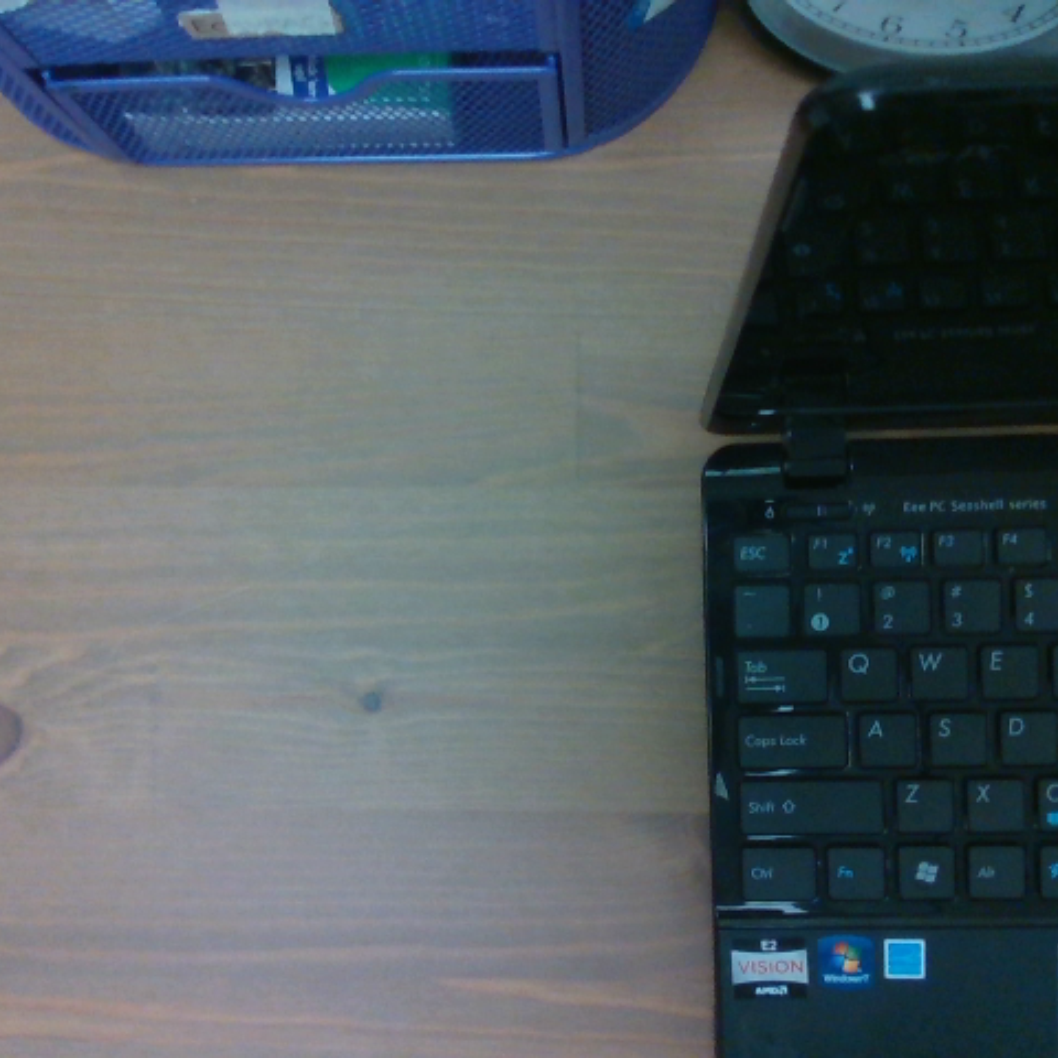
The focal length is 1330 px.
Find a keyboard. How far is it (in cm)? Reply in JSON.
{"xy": [970, 728], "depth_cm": 32.7}
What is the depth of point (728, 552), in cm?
33.7
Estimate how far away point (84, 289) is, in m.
0.386
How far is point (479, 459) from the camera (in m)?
0.379
